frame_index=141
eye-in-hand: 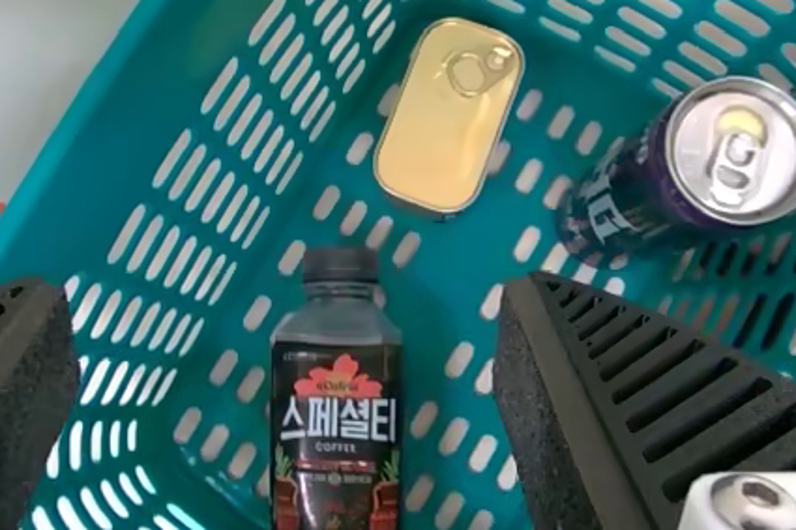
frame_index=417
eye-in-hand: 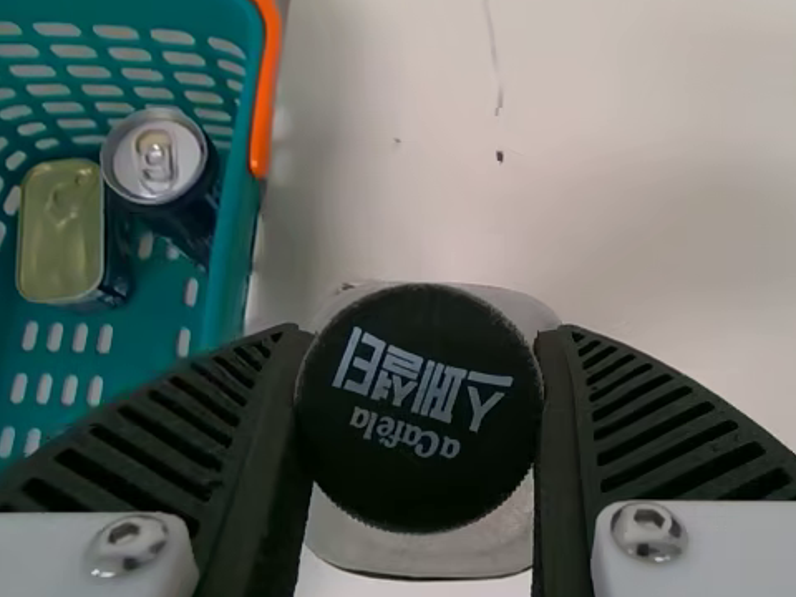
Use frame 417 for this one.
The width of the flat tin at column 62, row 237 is 0.058m.
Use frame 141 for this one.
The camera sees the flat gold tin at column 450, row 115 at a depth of 0.376m.
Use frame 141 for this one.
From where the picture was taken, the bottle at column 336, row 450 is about 0.331m away.
